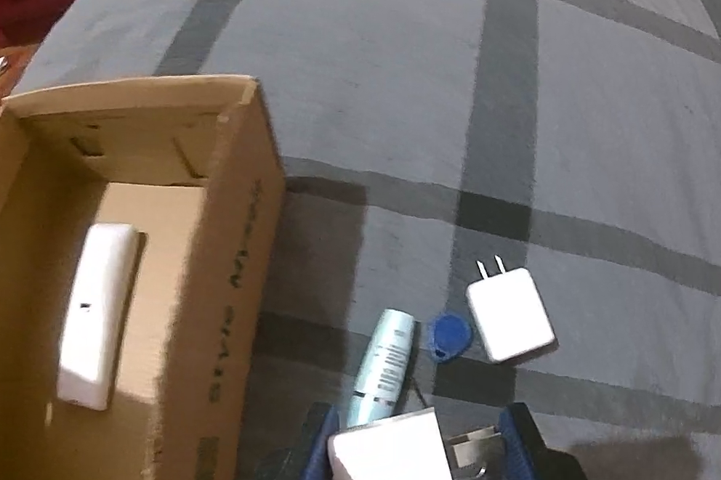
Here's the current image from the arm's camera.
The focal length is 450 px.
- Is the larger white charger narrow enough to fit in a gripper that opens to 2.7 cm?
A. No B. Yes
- A. No
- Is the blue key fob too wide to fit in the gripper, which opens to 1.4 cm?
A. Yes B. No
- A. Yes
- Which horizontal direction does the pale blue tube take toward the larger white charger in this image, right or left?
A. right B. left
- A. right
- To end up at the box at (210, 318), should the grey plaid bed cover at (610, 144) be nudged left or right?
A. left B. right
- A. left
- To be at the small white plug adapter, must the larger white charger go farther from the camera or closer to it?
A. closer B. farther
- A. closer
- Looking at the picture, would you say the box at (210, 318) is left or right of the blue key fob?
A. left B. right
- A. left
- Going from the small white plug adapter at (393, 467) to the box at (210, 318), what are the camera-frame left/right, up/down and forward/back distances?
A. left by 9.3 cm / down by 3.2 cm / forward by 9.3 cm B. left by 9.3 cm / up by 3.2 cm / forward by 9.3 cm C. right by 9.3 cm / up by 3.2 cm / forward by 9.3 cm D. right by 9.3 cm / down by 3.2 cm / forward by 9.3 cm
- B. left by 9.3 cm / up by 3.2 cm / forward by 9.3 cm
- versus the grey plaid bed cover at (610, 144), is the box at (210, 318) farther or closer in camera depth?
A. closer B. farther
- A. closer
